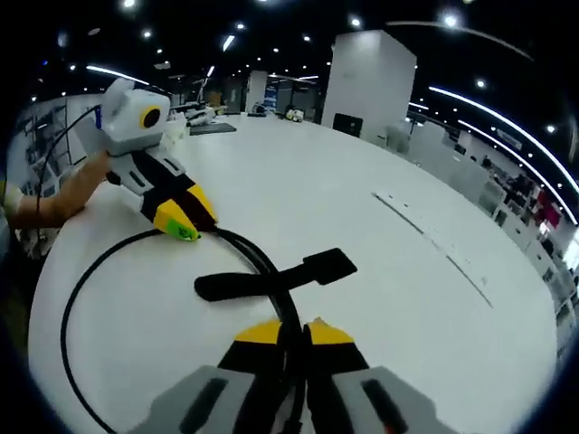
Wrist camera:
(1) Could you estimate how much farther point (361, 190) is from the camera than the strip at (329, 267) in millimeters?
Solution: Point (361, 190) is farther by 164mm.
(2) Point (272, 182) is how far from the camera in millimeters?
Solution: About 308mm.
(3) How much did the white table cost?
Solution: Can't tell from the photo.
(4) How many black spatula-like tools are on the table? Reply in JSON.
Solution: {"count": 1}
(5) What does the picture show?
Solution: A fisheye view of a white table in a large office-like room, with a black spatula-like tool, black cables and two grippers with yellow-tipped fingers, one of them held by a person at the left.
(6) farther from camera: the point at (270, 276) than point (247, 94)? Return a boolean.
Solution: false
